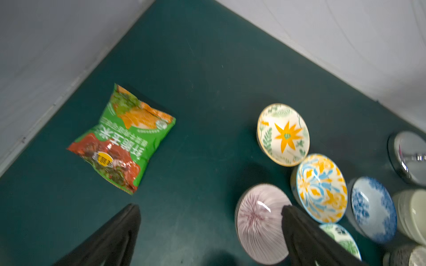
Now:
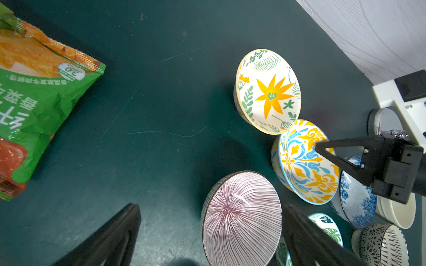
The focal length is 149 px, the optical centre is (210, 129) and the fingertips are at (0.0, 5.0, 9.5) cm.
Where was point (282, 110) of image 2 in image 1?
[295, 148]
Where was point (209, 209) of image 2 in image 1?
[239, 213]
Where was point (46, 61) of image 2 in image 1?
[151, 120]
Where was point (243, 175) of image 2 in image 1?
[263, 188]
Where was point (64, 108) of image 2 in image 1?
[155, 145]
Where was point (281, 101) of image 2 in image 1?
[294, 140]
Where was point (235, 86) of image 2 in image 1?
[257, 128]
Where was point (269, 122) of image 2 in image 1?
[284, 155]
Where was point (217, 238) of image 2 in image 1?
[247, 236]
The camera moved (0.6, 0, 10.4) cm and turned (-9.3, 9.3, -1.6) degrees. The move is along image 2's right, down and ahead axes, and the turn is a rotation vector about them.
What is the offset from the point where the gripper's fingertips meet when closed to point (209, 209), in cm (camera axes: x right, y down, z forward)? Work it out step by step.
In image 1: (239, 213)
Lens distortion: small, but non-square pixels can throw off triangulation
Depth by eye ≈ 19.9 cm
Right of the camera ≈ -0.2 cm
Down from the camera ≈ 10.1 cm
From the fingertips = (right, down, depth) - fingertips = (-0.2, 10.1, 19.9) - (0.0, 5.0, 9.5) = (-0.2, 5.1, 10.4) cm
Between the fingers? no
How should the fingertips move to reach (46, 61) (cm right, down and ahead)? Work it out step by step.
In image 1: (151, 120)
Lens distortion: small
Corrected for the turn = (151, 120) rotated by (9.3, -9.3, 1.6) degrees = (119, 91)
Shift in x = 119 - 46 = 73 px
Pixels from centre = 119 - 210 = -91 px
Depth = (focal length · move right - pixels from centre · move ahead) / shift = (149 · 0.6 - (-91) · 10.4) / 73 = (89.4 - (-946.4)) / 73 = 1035.8 / 73 = 14.2 cm
Right of the camera ≈ -15.8 cm
Down from the camera ≈ -6.0 cm
From the fingertips = (right, down, depth) - fingertips = (-15.8, -6.0, 14.2) - (0.0, 5.0, 9.5) = (-15.8, -11.0, 4.7) cm
Between the fingers? no
